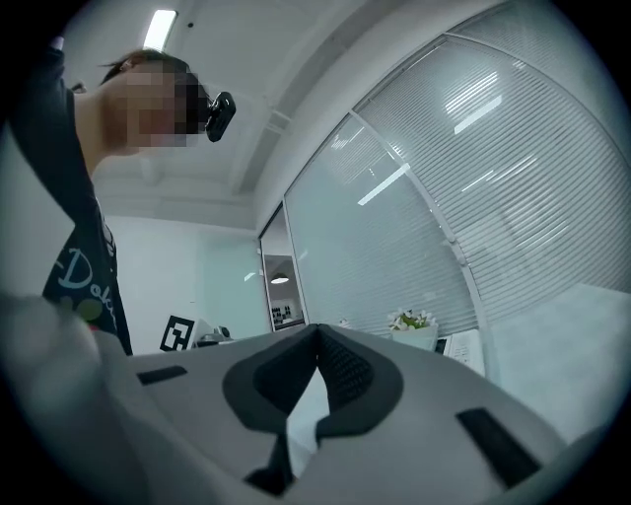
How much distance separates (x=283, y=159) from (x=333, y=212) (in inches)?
52.86

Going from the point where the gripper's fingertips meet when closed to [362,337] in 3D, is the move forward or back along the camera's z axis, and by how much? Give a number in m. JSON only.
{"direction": "back", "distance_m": 0.022}

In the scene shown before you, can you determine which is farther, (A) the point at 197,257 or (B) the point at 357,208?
(A) the point at 197,257

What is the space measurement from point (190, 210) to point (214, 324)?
1.78m

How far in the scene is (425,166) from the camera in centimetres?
56.7

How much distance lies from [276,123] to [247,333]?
2.96m

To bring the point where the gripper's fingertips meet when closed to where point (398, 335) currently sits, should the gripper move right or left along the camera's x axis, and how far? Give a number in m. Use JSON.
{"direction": "right", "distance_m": 0.280}

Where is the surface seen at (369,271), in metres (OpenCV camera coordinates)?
(0.282, 0.119, 0.792)

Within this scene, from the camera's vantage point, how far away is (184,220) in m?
1.80

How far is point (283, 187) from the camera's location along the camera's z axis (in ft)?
5.50

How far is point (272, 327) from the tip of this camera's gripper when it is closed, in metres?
2.09

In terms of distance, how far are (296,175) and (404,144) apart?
110.9 cm

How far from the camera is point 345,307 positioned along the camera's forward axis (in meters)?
0.90

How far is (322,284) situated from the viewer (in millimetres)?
1072

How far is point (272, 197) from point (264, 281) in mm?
1193

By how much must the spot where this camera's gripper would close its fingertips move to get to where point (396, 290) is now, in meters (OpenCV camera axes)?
(0.390, 0.143, 0.555)

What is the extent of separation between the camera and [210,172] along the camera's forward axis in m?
2.10

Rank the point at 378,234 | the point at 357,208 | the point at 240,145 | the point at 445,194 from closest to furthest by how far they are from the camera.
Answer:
the point at 445,194 → the point at 378,234 → the point at 357,208 → the point at 240,145

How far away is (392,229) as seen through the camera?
70.1cm

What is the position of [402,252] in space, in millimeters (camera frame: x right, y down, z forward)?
(404, 13, 654)

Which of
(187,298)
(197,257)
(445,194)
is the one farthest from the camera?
(197,257)

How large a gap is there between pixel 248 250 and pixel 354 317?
186.2 cm

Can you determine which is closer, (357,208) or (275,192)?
(357,208)

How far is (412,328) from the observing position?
1.438 feet

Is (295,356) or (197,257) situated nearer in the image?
(295,356)

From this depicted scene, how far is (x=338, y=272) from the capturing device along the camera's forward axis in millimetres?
966

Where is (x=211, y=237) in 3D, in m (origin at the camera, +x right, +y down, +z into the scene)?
(-1.527, -0.186, 1.854)
